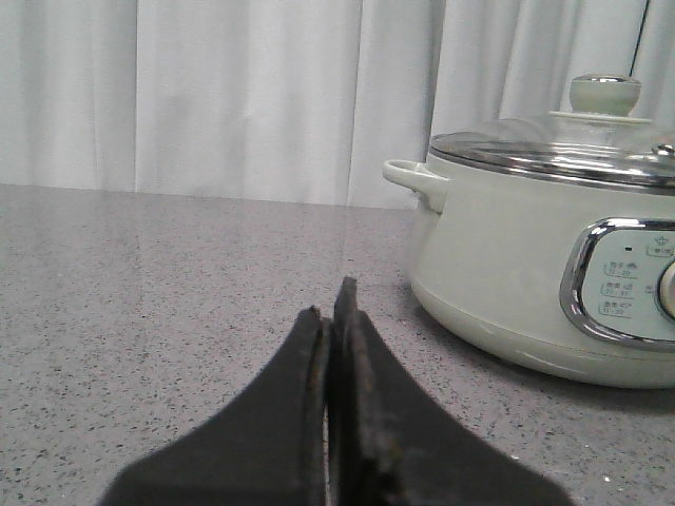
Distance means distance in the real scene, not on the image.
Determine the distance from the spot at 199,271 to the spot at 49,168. Approx. 421 mm
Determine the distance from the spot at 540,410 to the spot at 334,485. Approx. 246 mm
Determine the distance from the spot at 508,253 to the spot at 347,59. Approx. 497 mm
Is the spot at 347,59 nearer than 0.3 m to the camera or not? No
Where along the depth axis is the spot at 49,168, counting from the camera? Approx. 758 mm
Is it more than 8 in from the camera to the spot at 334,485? No
